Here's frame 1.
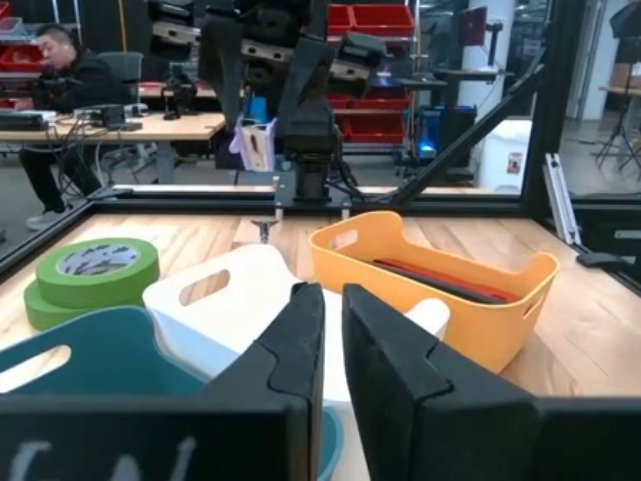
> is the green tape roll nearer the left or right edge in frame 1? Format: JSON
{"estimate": "left"}
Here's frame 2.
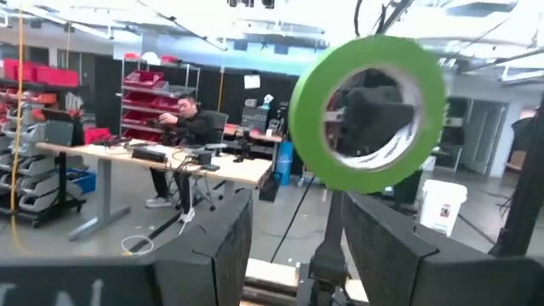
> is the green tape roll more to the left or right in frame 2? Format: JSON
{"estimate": "right"}
